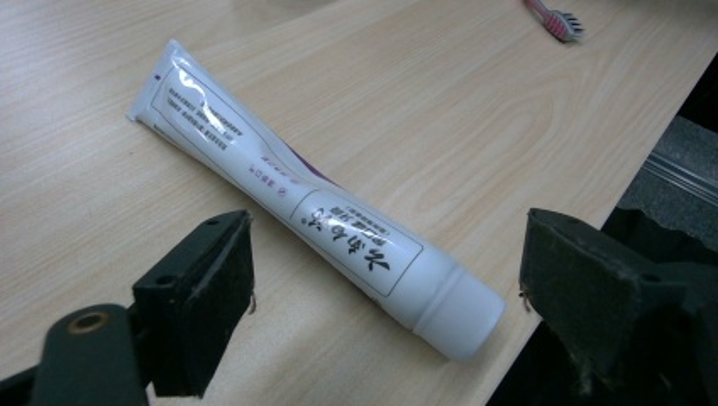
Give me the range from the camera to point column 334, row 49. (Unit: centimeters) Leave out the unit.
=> 24
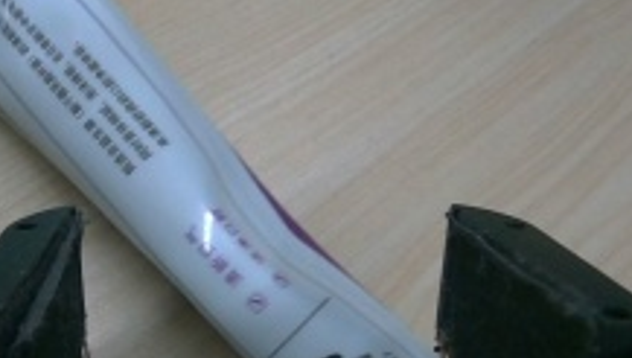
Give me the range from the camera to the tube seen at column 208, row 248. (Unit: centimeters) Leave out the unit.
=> 11
